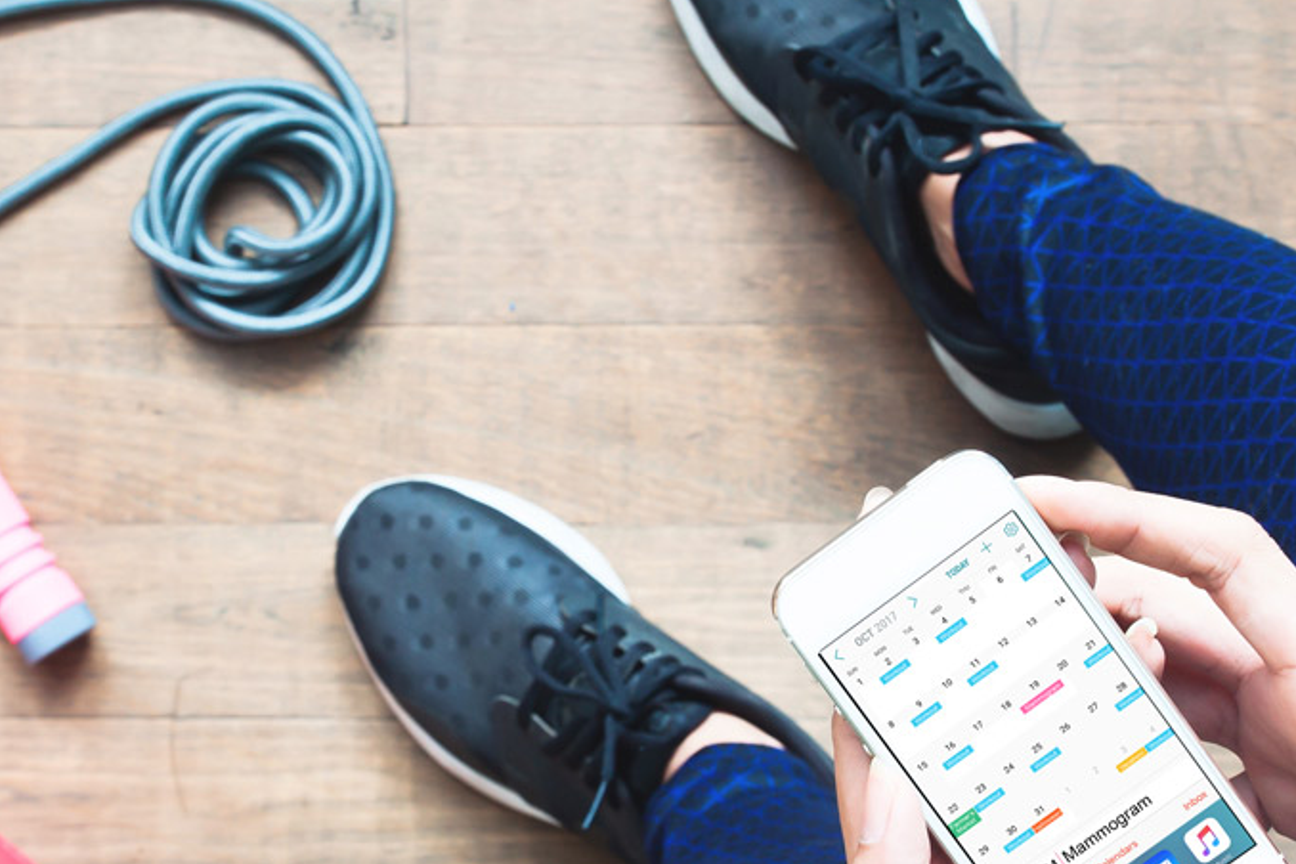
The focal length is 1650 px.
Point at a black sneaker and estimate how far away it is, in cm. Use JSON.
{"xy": [526, 656], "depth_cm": 59.1}
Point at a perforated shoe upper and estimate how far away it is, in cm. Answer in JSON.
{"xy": [847, 56], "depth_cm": 58.5}
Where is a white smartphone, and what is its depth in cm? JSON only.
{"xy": [1023, 731], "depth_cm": 40.4}
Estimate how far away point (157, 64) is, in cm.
61.4
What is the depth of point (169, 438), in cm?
60.8
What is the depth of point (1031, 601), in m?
0.406
